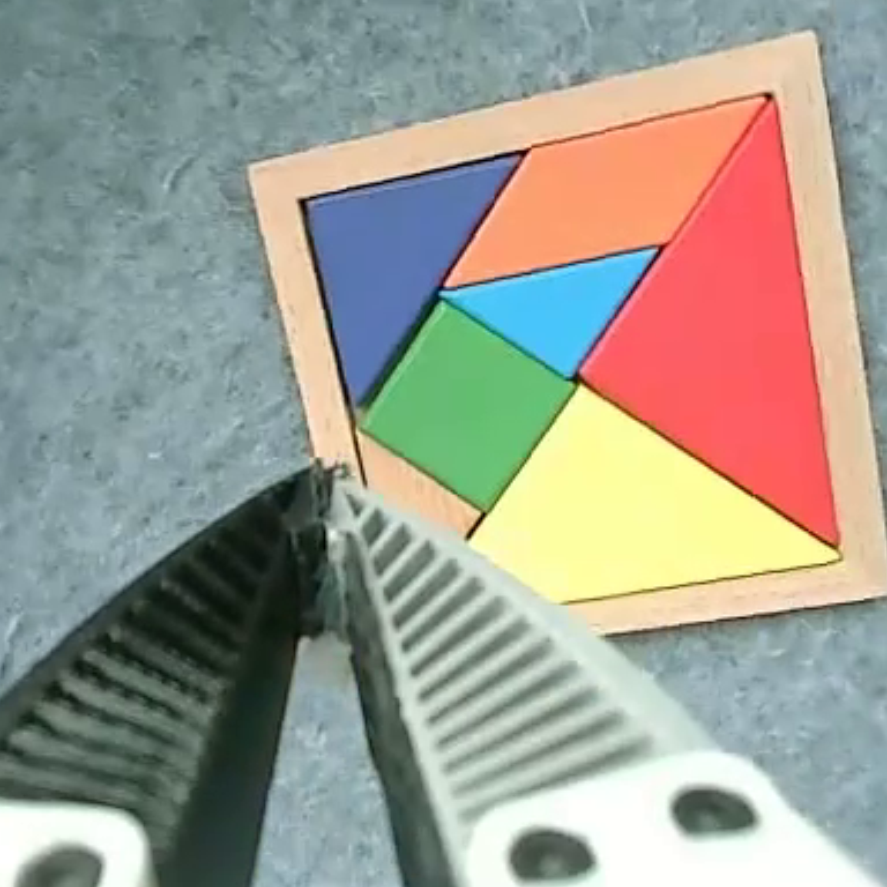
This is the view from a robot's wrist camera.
Query: I'd like to know the distance between the dark blue triangle at [384, 243] and the small wood-coloured triangle at [405, 481]. Answer in a sentence.
Result: The small wood-coloured triangle at [405, 481] lies at a distance from the dark blue triangle at [384, 243] of about 0.054 metres.
Query: How far do you reckon the red triangle at [719, 349] is from the green square at [470, 403]? Answer in a sentence.
Result: Measured in 3D, the distance from the red triangle at [719, 349] to the green square at [470, 403] is 0.054 metres.
